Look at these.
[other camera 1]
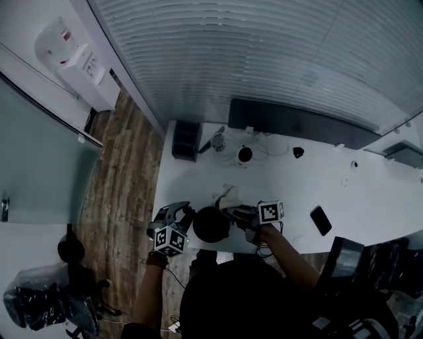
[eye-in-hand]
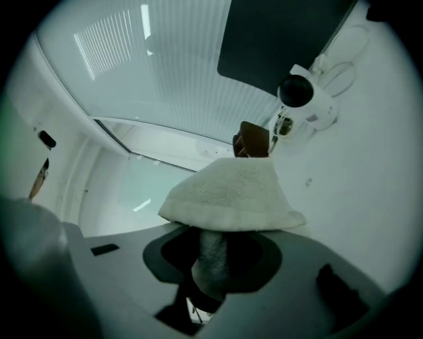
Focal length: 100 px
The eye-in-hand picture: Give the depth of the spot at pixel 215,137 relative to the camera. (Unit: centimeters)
61.0 cm

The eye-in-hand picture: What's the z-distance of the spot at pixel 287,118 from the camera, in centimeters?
24.3 cm

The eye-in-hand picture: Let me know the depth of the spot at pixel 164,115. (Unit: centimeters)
51.2 cm

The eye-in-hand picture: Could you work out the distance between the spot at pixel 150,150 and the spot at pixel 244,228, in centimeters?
197.1 cm

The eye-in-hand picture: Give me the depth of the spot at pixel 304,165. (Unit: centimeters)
16.9 cm

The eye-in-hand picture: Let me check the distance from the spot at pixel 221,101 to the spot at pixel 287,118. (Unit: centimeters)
27.2 cm

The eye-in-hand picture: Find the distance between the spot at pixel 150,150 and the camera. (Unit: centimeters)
162.6 cm

